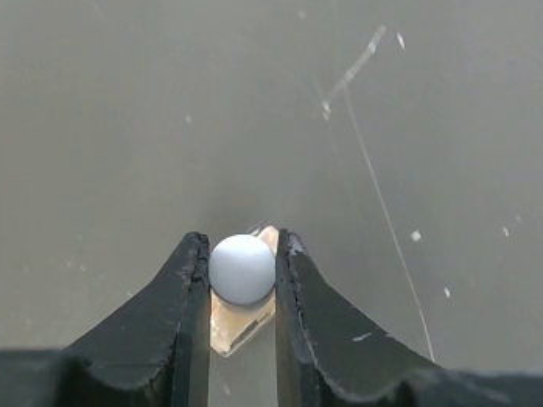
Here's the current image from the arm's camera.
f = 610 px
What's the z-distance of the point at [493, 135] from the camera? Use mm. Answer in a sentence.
The point at [493, 135] sits about 212 millimetres away.
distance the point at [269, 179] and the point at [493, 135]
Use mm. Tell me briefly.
About 79 millimetres apart.
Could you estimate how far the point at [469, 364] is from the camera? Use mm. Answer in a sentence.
That's 196 millimetres.
